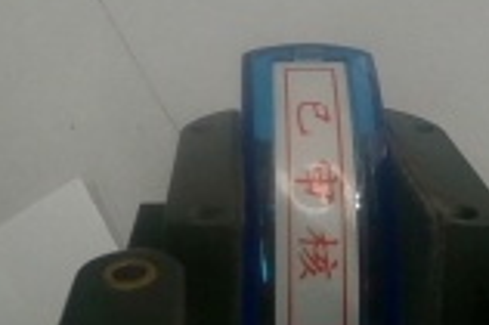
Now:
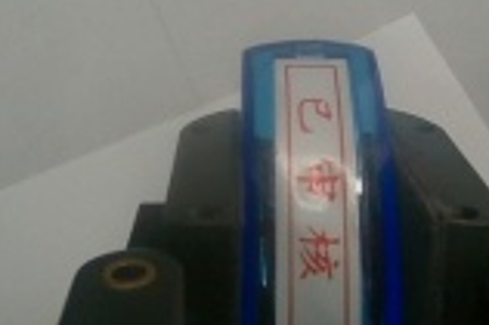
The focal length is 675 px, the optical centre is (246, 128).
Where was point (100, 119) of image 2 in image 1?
out of view
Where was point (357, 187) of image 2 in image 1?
moved
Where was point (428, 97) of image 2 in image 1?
hidden
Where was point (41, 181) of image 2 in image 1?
out of view
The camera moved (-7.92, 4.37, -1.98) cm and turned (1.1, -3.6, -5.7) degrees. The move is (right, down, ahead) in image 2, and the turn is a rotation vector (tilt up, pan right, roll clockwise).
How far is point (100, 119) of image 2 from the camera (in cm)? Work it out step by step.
In image 1: out of view, so can't triangulate
Depth ≈ 18.6 cm
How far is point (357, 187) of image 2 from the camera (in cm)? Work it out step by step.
In image 1: it moved, so can't triangulate
Depth ≈ 8.4 cm
